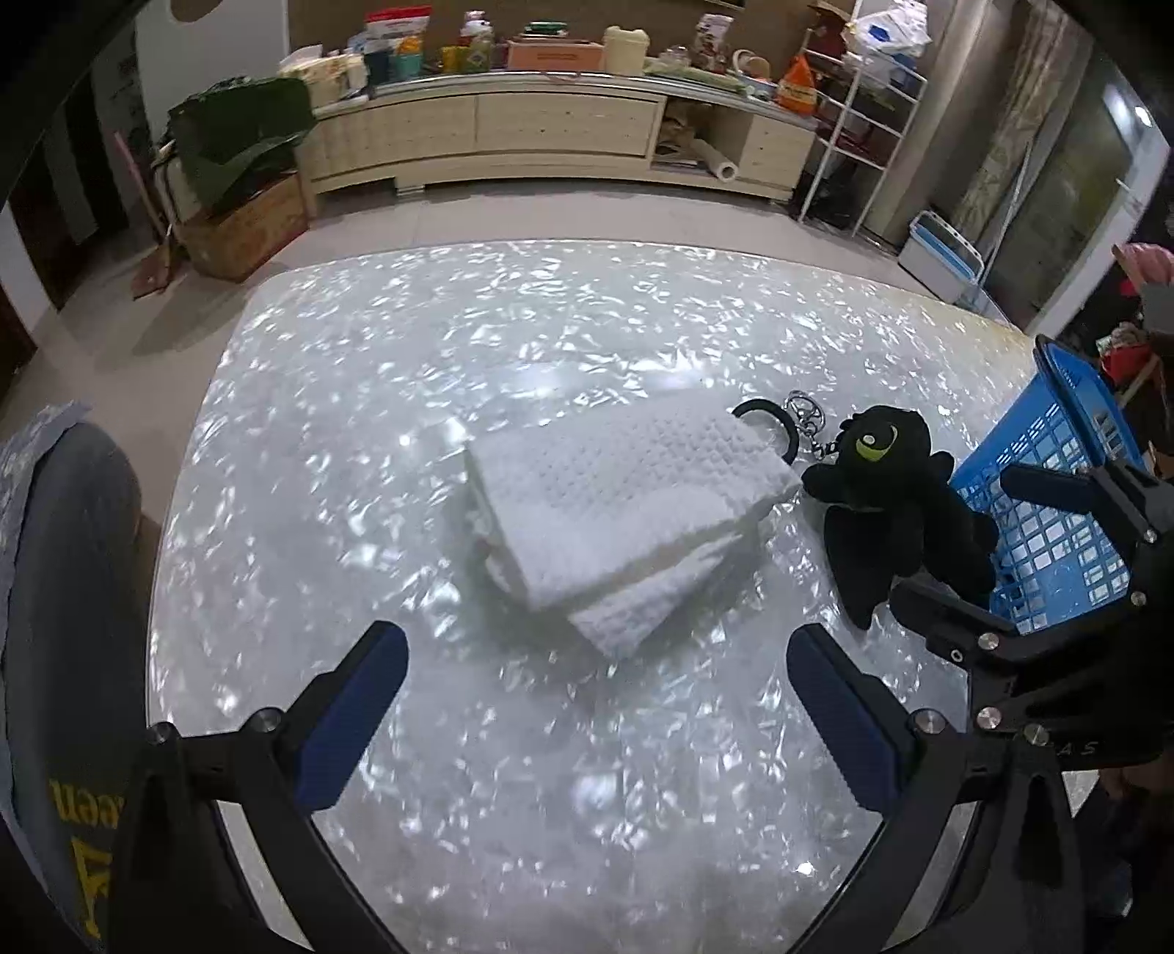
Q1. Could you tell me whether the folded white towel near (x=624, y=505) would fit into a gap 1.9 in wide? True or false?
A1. False.

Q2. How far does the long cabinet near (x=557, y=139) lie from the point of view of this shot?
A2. 104.9 cm from the camera.

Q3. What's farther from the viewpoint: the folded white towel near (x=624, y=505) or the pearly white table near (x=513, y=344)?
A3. The pearly white table, by depth.

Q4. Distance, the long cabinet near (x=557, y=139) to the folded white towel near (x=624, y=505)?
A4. approx 138.7 cm

